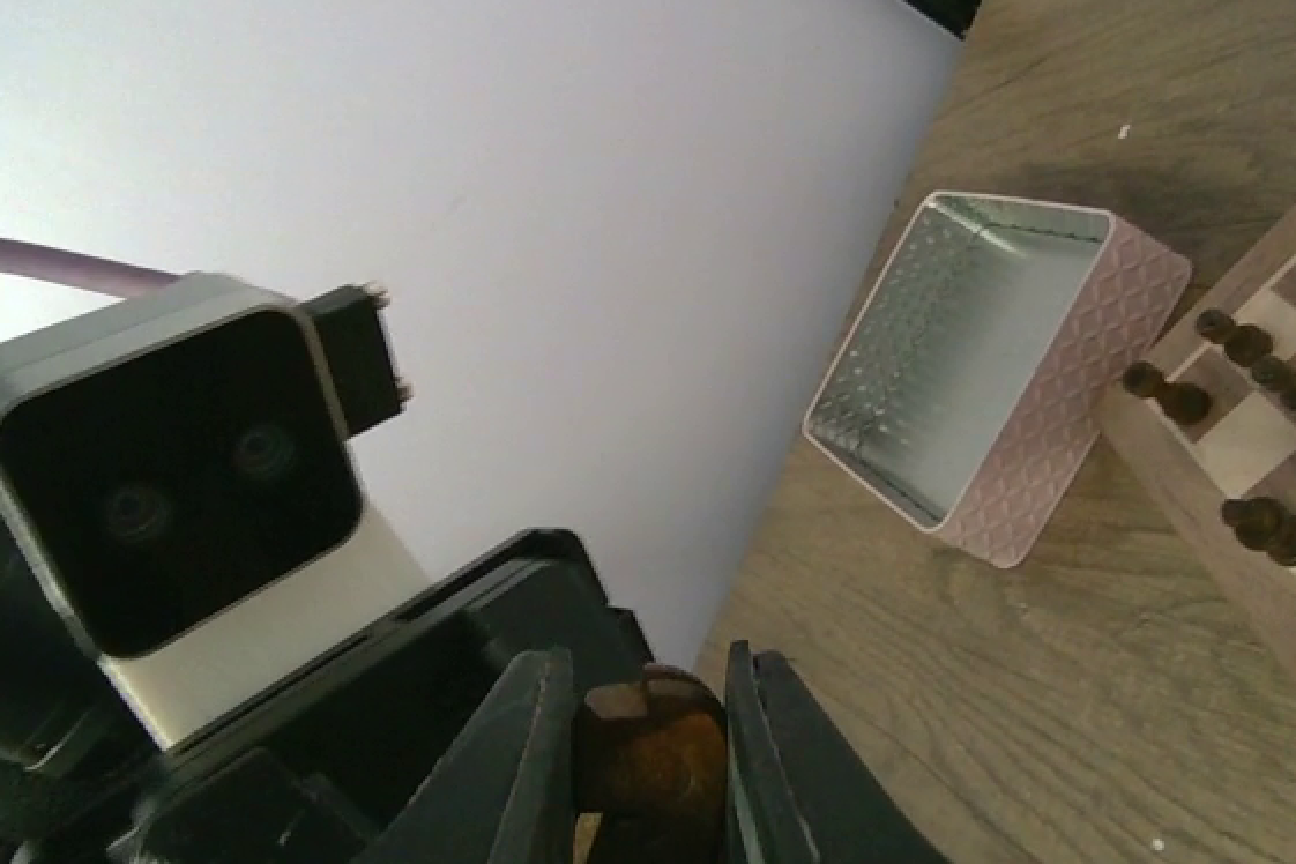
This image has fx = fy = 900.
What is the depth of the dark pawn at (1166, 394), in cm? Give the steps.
Actual span ~ 3.6 cm
Opposite edges: (1123, 373), (1206, 414)
Span in the image = sqrt((1206 - 1123)**2 + (414 - 373)**2) = 93 px
Depth = focal length * actual span / span in the image = 900 * 3.6 / 93 = 34.8 cm
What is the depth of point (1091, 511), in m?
0.408
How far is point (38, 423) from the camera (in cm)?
10.7
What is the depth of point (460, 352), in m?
0.680
